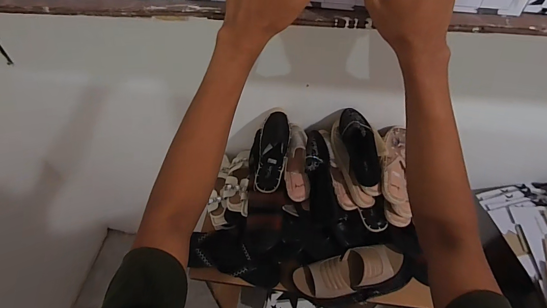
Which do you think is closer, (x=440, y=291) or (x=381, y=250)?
(x=440, y=291)

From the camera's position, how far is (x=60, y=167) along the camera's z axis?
1.47 m

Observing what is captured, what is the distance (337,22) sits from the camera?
37.6 cm

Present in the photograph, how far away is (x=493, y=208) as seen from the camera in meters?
1.01

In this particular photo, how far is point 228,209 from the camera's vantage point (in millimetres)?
954

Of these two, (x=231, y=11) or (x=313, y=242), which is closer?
(x=231, y=11)

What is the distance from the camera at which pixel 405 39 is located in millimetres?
332

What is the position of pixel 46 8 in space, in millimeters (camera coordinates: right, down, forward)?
(-297, -191, 404)

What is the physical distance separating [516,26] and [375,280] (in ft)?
2.17

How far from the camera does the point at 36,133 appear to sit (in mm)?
1279

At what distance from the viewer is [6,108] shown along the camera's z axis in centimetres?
113.1

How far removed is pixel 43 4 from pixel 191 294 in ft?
3.69

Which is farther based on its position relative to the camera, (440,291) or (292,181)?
(292,181)

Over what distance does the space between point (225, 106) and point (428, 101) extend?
9.22 inches

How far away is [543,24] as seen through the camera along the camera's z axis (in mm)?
367

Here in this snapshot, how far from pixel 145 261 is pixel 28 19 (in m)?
0.98

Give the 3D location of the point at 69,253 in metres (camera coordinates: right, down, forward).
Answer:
(-1.138, 0.553, 1.719)

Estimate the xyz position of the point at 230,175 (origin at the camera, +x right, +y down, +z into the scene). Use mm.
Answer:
(-141, 72, 1021)

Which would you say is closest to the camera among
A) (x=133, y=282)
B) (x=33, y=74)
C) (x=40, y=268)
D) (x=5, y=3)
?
(x=133, y=282)

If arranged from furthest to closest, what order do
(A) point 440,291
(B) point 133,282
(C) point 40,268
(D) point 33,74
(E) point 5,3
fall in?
(C) point 40,268 > (D) point 33,74 > (E) point 5,3 > (A) point 440,291 > (B) point 133,282

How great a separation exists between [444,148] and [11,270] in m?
1.95

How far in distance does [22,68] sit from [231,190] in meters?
0.80

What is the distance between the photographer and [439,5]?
1.027 feet
